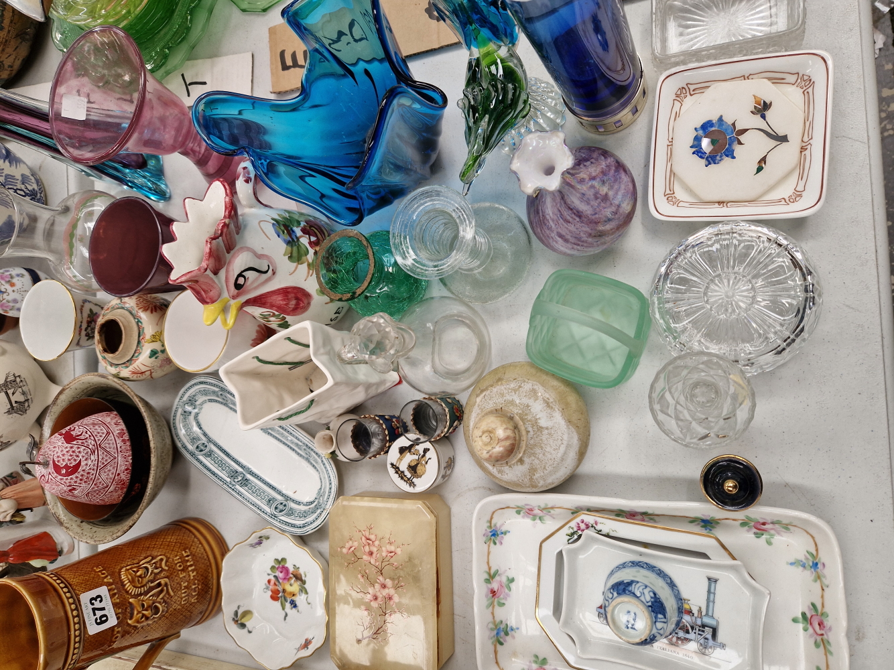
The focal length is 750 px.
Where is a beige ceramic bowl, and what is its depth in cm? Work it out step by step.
Pixel: (155, 455)
Opposite edges: (110, 376), (110, 541)
Size in the image = 541 - 376 = 165 px
True size ≈ 18.4 cm
Depth = focal length · true size / size in the image = 750 · 18.4 / 165 = 83.6 cm
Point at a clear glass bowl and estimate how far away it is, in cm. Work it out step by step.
Pixel: (736, 295)
Opposite edges: (653, 289), (821, 302)
Size in the image = √((821 - 653)² + (302 - 289)²) = 169 px
True size ≈ 15.0 cm
Depth = focal length · true size / size in the image = 750 · 15.0 / 169 = 66.6 cm
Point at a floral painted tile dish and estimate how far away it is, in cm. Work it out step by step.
Pixel: (742, 142)
Opposite edges: (649, 187), (832, 92)
Size in the image = √((832 - 649)² + (187 - 92)²) = 206 px
True size ≈ 18.1 cm
Depth = focal length · true size / size in the image = 750 · 18.1 / 206 = 65.9 cm
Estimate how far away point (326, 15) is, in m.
0.654
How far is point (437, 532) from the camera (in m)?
0.743
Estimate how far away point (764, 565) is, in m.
0.651
